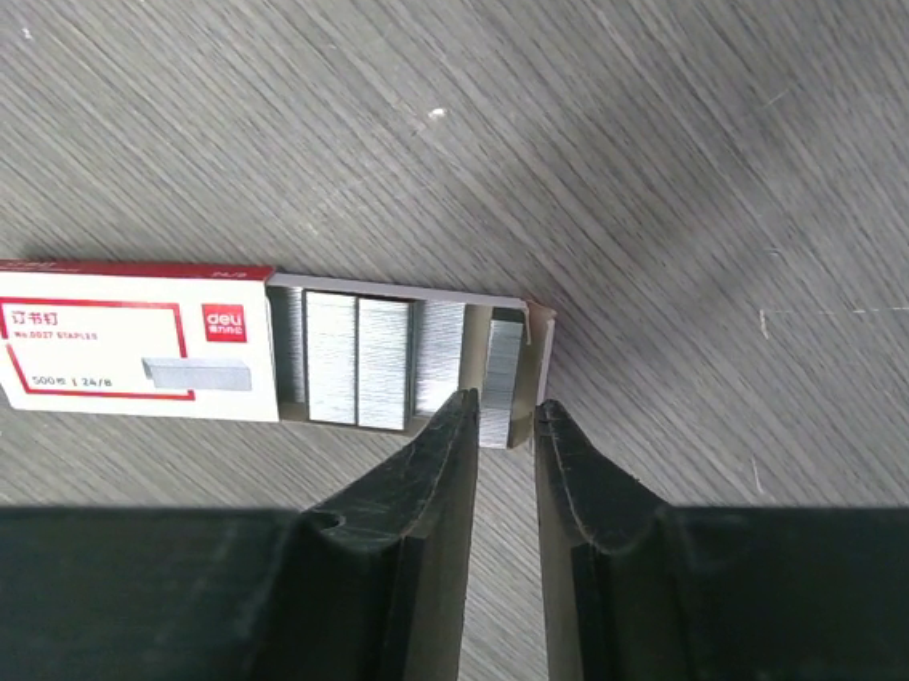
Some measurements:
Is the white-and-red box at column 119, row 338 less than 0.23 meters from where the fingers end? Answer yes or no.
Yes.
